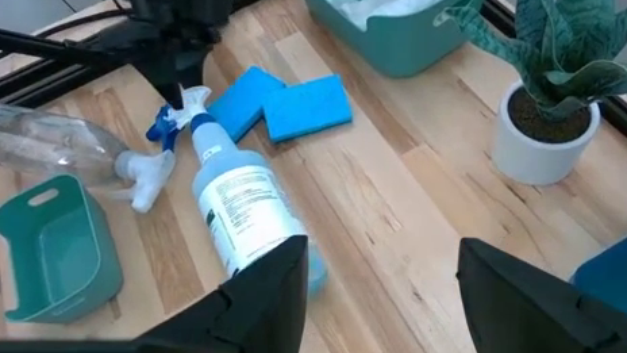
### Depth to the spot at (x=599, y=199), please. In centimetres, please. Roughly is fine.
44 centimetres

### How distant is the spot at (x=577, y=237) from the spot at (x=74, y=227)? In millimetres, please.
566 millimetres

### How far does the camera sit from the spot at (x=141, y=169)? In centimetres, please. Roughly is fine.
51 centimetres

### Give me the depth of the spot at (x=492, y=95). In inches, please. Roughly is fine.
21 inches

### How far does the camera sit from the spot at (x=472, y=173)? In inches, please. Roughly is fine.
19 inches

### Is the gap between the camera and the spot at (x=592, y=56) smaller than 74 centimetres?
yes

